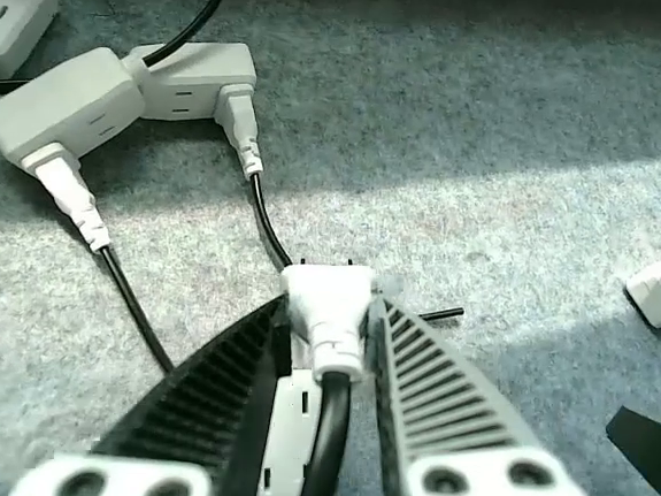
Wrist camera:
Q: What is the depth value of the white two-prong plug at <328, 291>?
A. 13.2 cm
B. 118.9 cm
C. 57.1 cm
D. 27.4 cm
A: A
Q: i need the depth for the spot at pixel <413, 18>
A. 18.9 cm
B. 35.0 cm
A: B
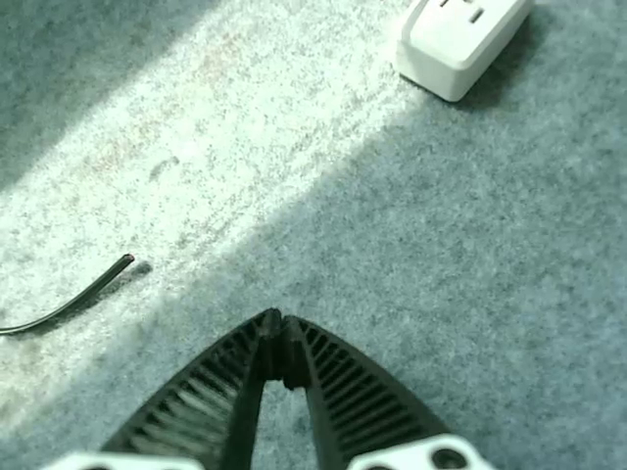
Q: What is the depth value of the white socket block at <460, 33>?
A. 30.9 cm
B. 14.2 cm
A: B
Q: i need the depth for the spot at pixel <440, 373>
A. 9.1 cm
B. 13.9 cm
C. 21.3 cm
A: B
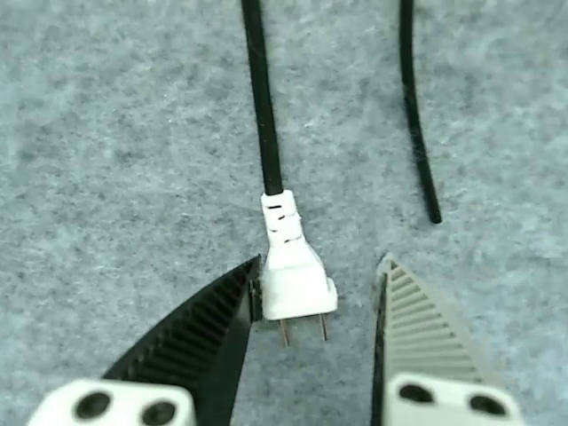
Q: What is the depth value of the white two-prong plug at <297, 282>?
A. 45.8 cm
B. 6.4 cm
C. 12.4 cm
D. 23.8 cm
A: C
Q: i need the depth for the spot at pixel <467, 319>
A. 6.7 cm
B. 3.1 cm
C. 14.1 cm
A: C
